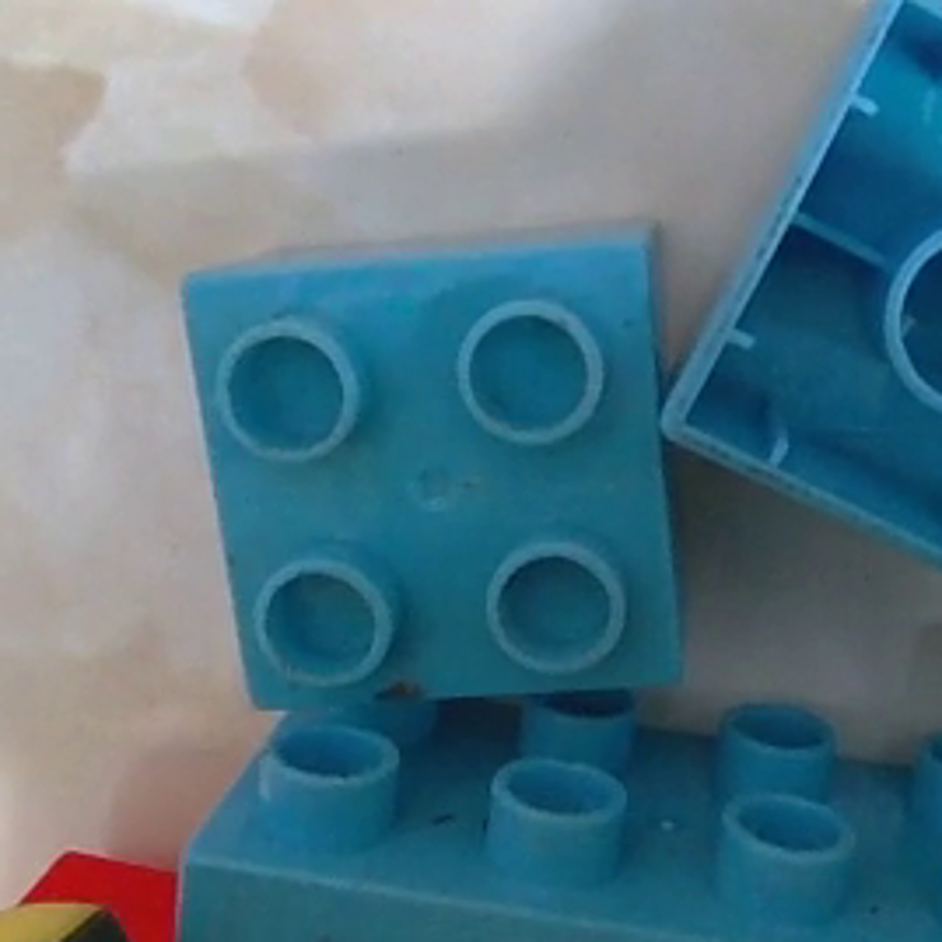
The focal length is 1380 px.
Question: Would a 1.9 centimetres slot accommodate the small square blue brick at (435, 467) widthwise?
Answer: no

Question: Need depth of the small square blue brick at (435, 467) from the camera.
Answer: approx. 9.4 centimetres

